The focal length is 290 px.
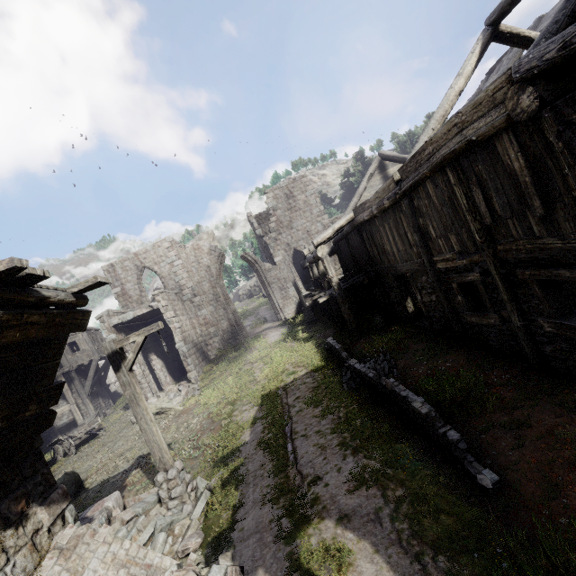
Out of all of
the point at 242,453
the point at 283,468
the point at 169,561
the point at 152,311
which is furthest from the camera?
the point at 152,311

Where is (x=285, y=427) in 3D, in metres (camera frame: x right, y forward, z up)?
(-0.07, 8.88, -4.32)

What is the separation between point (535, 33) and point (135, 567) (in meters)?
17.6

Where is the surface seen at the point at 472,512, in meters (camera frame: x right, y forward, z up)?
(2.78, 4.35, -3.39)

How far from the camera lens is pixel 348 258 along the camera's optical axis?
17.5 meters

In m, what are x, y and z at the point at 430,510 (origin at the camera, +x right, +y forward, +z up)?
(2.25, 4.54, -3.51)

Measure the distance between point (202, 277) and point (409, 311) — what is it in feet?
57.8

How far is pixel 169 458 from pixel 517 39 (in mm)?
16344

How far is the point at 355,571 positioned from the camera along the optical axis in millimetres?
4176

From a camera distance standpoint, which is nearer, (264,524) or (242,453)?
(264,524)

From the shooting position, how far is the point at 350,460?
6285mm

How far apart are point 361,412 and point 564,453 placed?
13.8 feet

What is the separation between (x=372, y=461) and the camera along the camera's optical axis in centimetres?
603

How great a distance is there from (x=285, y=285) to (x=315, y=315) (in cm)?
453

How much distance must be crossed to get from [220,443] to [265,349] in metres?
9.03

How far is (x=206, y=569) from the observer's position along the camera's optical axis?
5355 mm

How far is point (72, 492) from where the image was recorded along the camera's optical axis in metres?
11.4

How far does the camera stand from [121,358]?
7281 millimetres

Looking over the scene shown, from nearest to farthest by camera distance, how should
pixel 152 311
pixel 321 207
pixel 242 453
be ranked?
pixel 242 453, pixel 152 311, pixel 321 207

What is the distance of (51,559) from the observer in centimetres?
489

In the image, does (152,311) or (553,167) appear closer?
(553,167)

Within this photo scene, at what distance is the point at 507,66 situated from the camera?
18.1 m
